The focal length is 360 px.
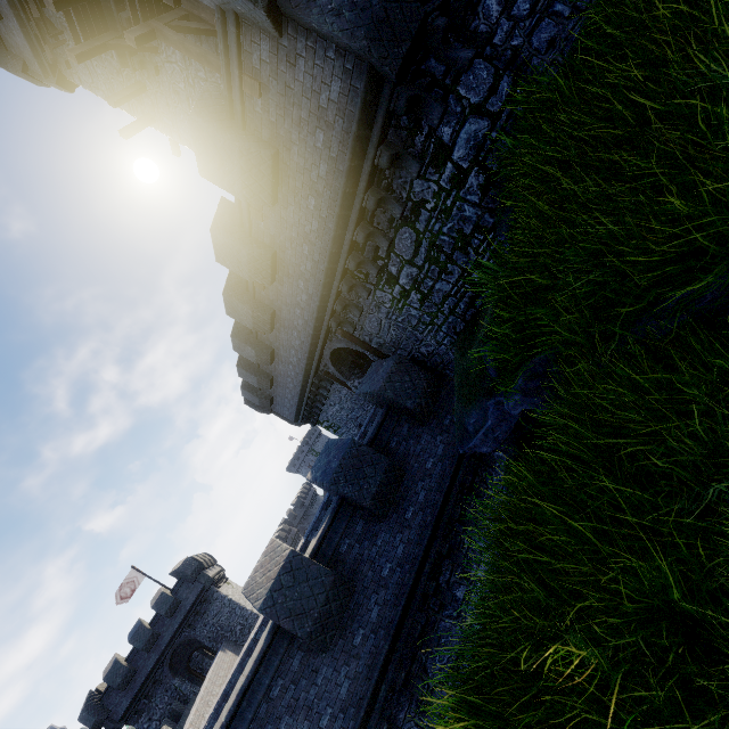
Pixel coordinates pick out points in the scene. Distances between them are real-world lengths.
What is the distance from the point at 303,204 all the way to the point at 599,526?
26.5 ft

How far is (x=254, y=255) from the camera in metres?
10.0

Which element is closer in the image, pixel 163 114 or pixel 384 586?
pixel 384 586

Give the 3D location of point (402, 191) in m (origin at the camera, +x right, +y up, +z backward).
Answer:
(0.78, 3.55, -7.50)

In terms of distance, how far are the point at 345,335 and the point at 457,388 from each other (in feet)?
19.2

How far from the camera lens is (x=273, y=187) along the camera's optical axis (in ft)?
26.6

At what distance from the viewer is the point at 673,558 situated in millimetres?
2562

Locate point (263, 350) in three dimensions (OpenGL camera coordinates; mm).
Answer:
(-4215, 595, -15242)

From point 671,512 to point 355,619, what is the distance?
26.4 ft

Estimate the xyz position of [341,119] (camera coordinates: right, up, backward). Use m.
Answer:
(-0.41, 4.31, -6.39)

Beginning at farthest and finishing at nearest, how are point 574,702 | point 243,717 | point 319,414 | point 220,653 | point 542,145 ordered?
point 220,653, point 319,414, point 243,717, point 542,145, point 574,702

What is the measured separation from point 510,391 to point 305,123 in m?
6.03

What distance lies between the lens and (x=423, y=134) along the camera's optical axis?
6445 millimetres

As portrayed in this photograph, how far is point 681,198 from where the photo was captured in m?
2.71

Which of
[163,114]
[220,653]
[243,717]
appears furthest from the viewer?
[220,653]

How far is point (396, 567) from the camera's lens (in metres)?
9.21

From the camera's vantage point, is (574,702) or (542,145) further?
(542,145)

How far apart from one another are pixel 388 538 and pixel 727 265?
345 inches

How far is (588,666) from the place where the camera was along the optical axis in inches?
100

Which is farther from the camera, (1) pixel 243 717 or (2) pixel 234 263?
(2) pixel 234 263

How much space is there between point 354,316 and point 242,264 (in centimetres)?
368

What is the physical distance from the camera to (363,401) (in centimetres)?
1662

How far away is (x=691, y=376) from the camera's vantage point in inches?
118
